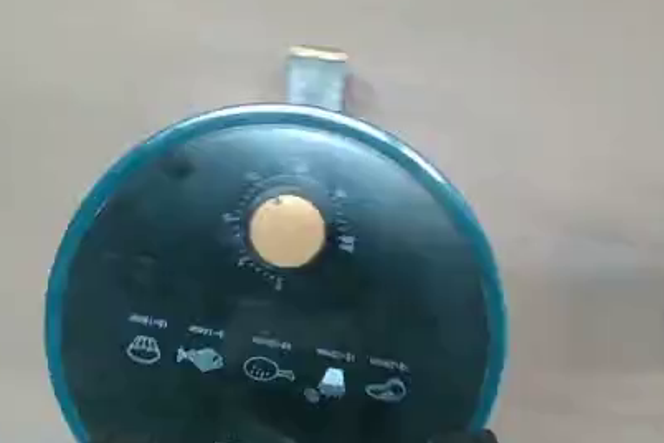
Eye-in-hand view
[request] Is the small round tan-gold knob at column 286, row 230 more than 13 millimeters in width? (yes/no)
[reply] Yes
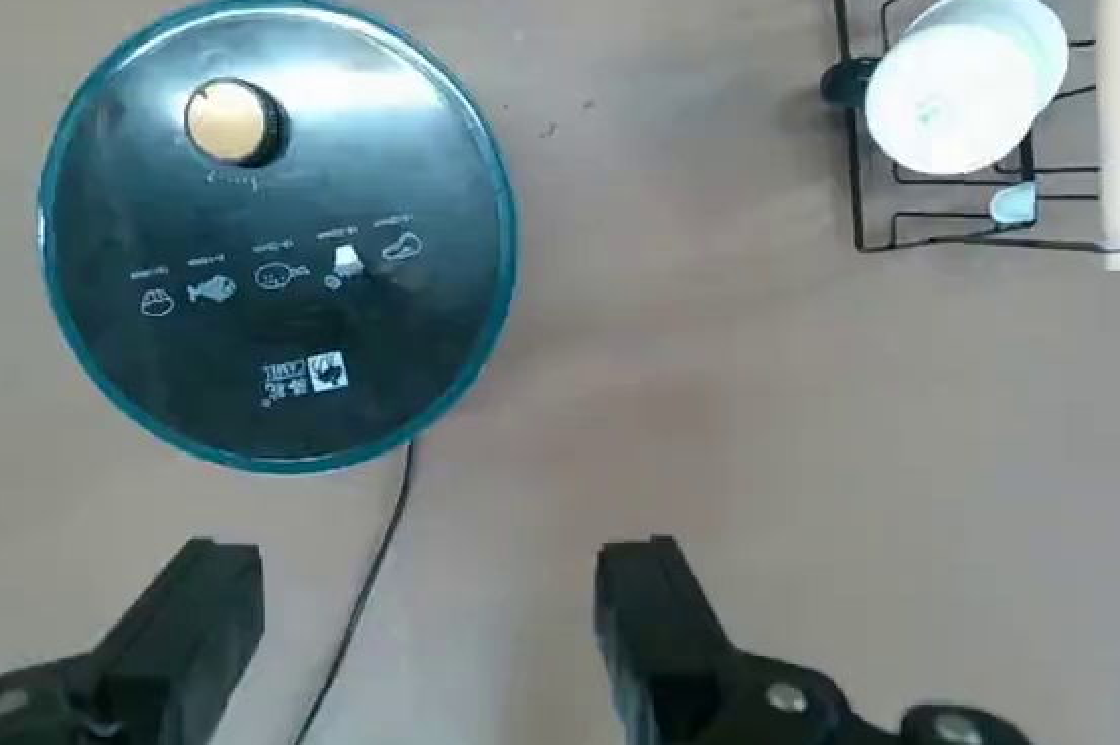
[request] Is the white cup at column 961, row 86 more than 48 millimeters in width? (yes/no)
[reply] Yes
